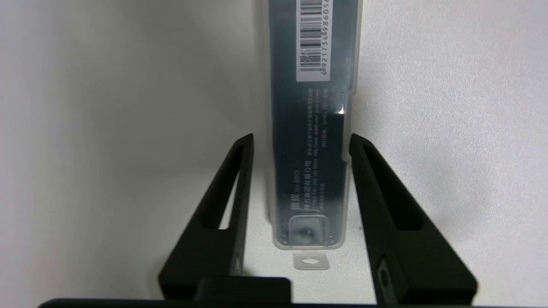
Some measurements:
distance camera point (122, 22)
4.8 in

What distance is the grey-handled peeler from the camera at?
I can't see the grey-handled peeler here.

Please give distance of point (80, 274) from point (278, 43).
7.1 in

